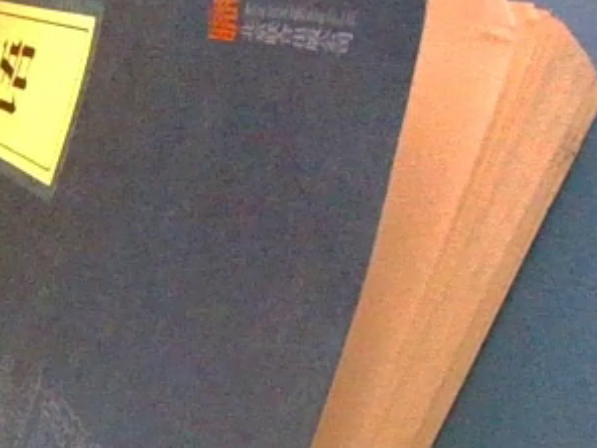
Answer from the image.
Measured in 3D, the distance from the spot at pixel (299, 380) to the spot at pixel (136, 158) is 49 mm.
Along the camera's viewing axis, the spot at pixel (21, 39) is 161 mm out.
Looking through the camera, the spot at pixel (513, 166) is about 96 mm away.
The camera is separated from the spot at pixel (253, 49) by 104 mm.
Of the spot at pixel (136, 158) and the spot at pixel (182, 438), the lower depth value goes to the spot at pixel (182, 438).
